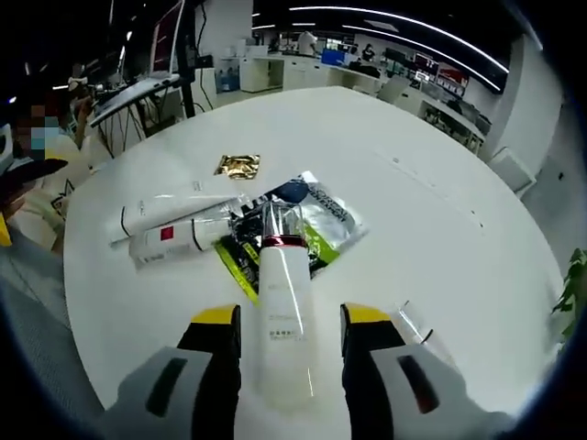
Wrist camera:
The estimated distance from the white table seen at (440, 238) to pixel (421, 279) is 8.7 centimeters.
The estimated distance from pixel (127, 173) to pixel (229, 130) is 23.9 centimeters.
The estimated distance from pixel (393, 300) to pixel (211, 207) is 23.2 centimeters.
